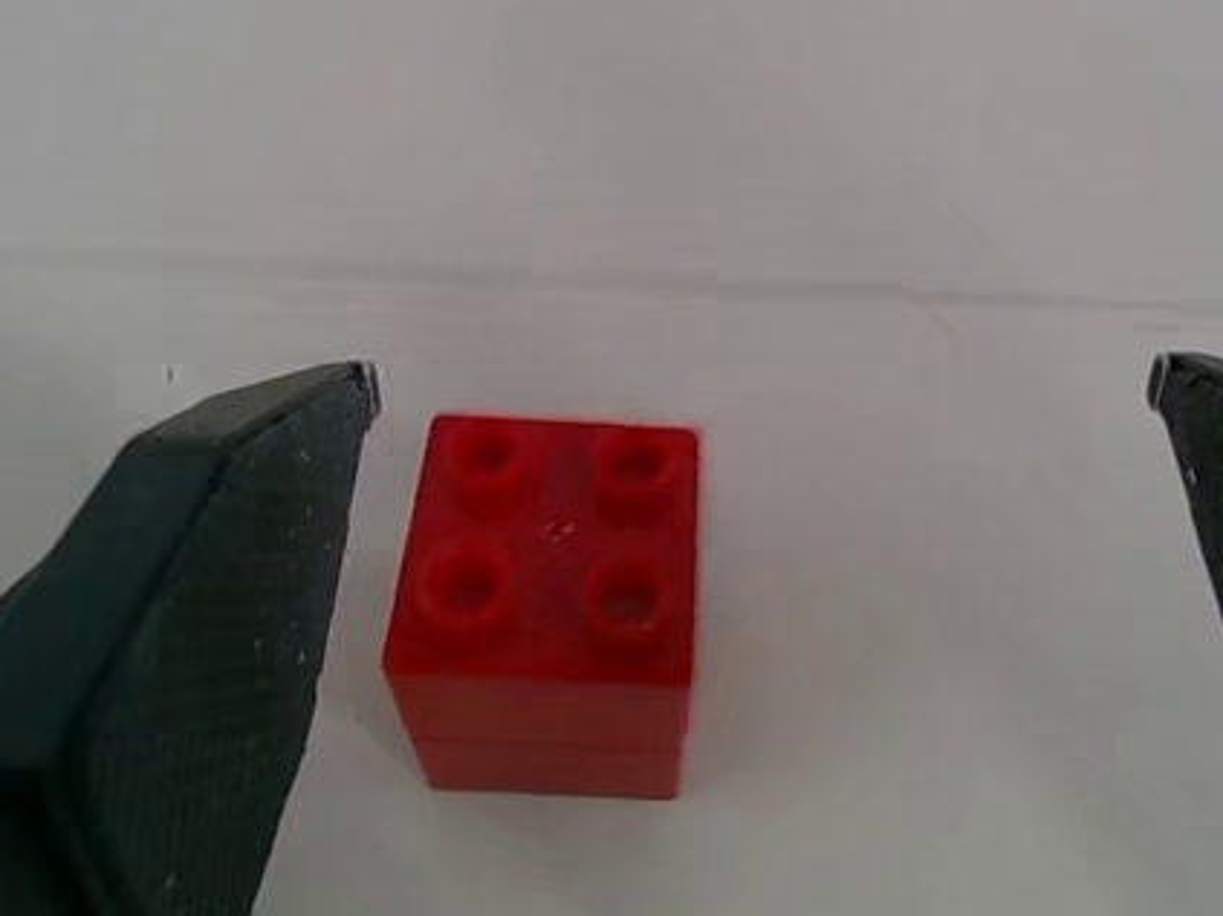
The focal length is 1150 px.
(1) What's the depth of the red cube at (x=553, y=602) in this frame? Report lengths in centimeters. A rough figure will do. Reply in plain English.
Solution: The red cube at (x=553, y=602) has a depth from the camera of 12 centimeters.
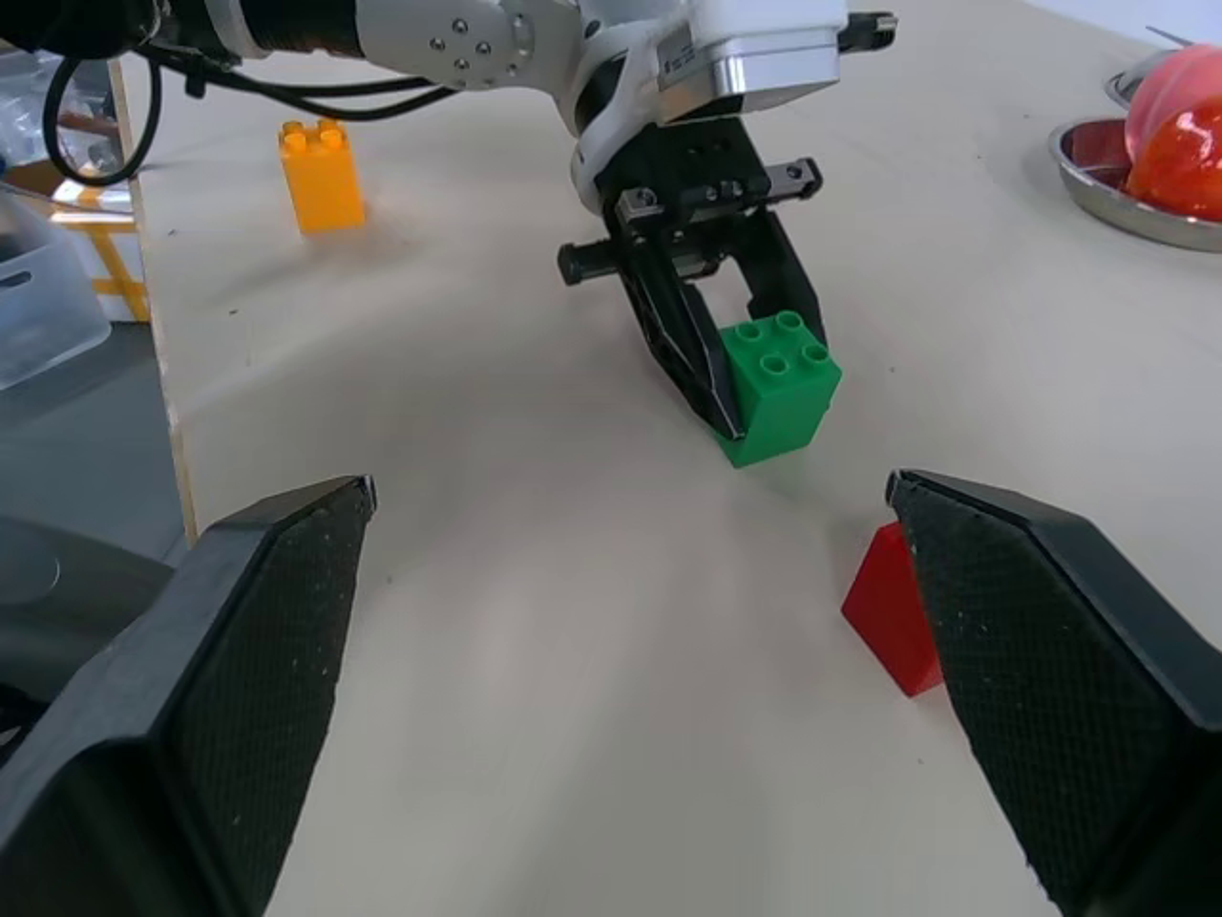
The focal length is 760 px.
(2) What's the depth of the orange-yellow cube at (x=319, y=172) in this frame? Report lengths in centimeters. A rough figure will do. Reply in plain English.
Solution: The orange-yellow cube at (x=319, y=172) has a depth from the camera of 34 centimeters.
